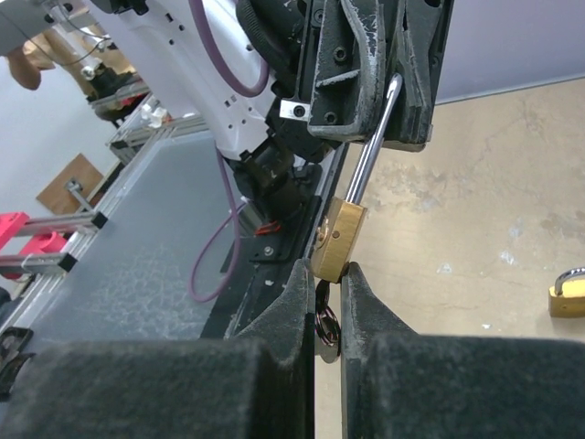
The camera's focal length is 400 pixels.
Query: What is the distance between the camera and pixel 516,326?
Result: Pixel 516,326 sits about 36.9 cm away.
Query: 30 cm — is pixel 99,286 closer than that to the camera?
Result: no
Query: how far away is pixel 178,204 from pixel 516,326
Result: About 64.0 cm.
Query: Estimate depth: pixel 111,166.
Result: Pixel 111,166 sits about 316.5 cm away.
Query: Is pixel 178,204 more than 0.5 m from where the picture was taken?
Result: yes
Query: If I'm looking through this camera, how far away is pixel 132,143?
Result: I'd estimate 132.0 cm.
